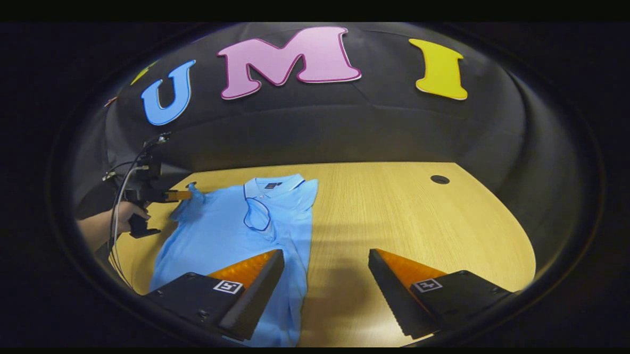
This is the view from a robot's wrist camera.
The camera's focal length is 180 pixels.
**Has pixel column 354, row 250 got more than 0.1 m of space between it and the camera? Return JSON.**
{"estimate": true}

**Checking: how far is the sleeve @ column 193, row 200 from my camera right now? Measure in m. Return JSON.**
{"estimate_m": 0.420}

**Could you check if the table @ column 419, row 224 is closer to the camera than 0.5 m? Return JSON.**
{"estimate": true}

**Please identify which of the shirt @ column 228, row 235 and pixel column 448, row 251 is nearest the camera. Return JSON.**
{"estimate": "pixel column 448, row 251"}

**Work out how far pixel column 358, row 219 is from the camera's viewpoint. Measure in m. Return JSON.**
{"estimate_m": 0.342}

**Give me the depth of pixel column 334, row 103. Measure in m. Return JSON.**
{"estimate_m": 0.446}

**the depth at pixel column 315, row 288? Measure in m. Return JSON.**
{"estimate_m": 0.205}

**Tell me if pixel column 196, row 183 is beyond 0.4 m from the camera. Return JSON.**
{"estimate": true}

